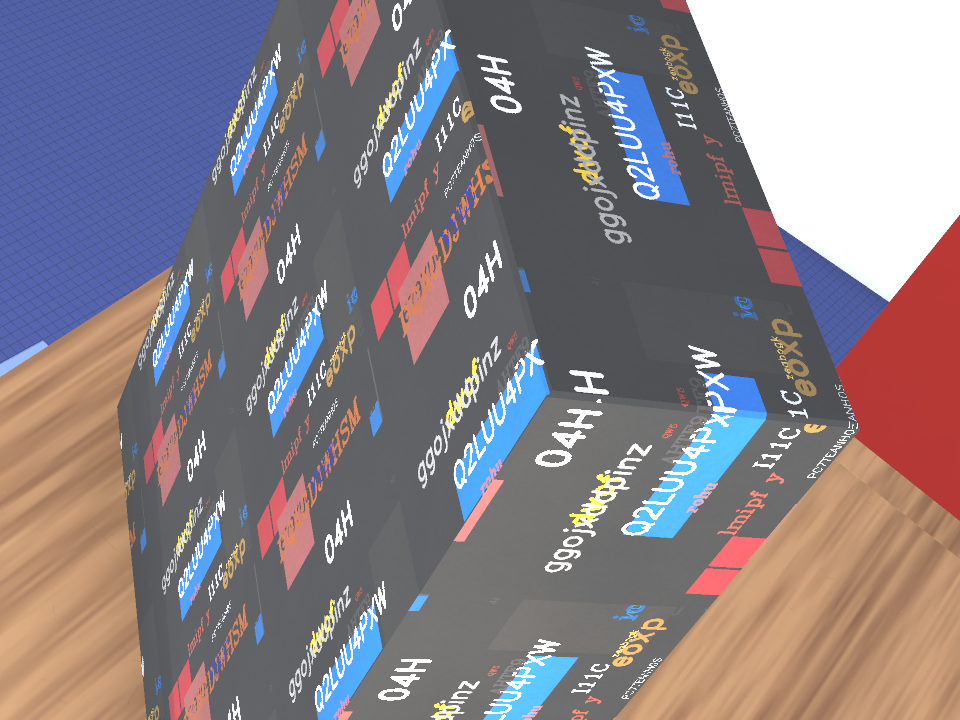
Input: As seen in the photo, which lies farther from the camera: the surface at (451, 137) or the surface at (316, 106)?
Output: surface at (316, 106)
Input: As seen in the photo, which lies farther from the camera: the surface at (820, 125) or the surface at (773, 613)?
Output: surface at (820, 125)
Input: As seen in the photo, which lies farther from the camera: the surface at (515, 511) or the surface at (228, 661)?
Output: surface at (228, 661)
